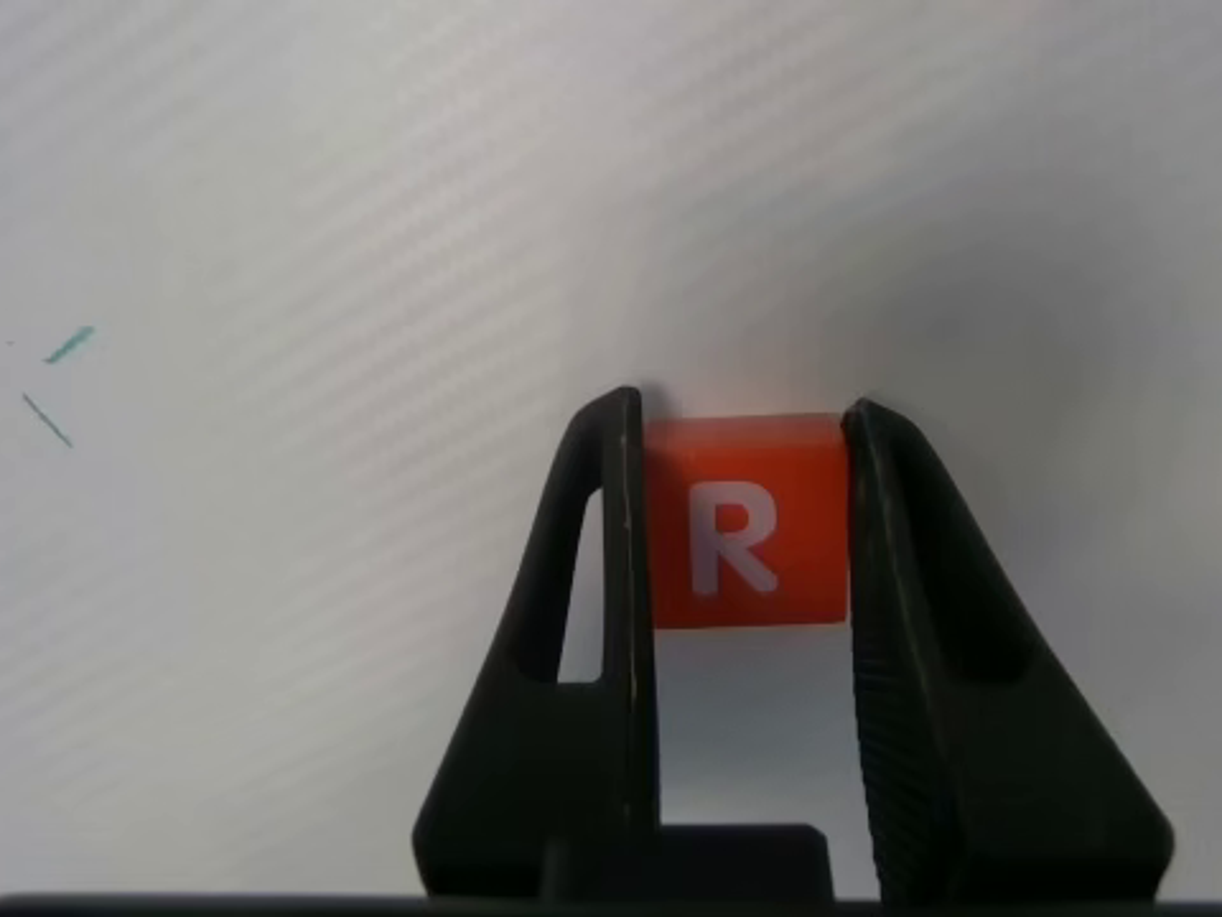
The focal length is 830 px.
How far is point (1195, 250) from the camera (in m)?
0.120
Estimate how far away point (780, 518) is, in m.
0.120
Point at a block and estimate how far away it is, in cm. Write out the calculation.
Position in the image: (747, 472)
Opposite edges: (744, 420), (751, 626)
Size in the image = √((751 − 744)² + (626 − 420)²) = 206 px
Actual size ≈ 3.1 cm
Distance = focal length × actual size / size in the image = 830 × 3.1 / 206 = 12.5 cm
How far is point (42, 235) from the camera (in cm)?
12.3
